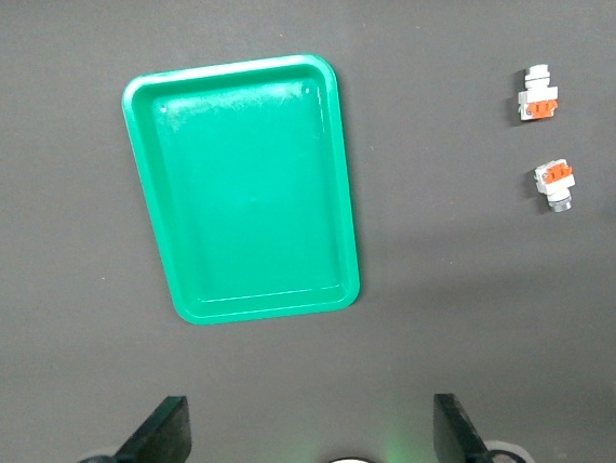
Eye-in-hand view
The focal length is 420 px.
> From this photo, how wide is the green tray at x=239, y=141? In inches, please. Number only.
10.3
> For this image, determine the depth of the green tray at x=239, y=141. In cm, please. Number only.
54.7
